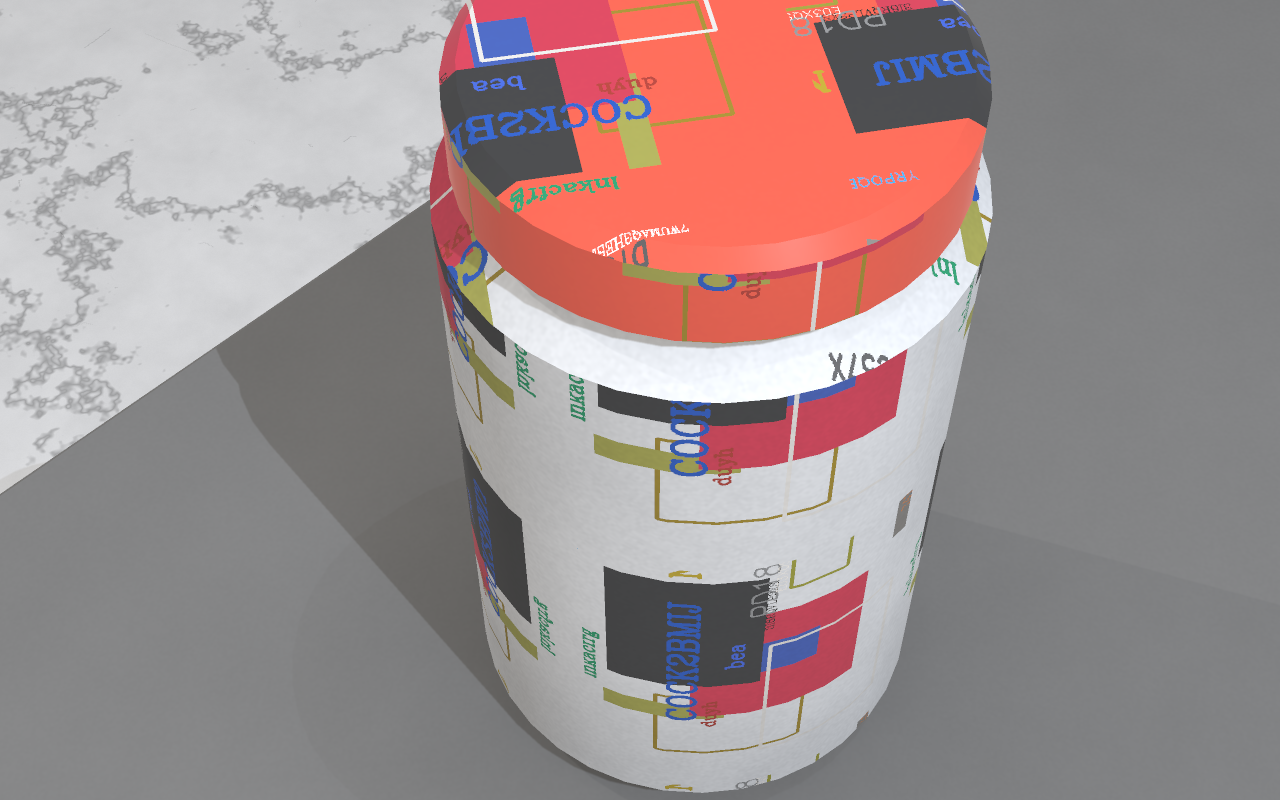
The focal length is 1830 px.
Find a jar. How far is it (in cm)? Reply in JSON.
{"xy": [705, 357], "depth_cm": 20.0}
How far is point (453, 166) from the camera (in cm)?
20.5
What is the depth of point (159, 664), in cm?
29.6
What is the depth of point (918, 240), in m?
0.197
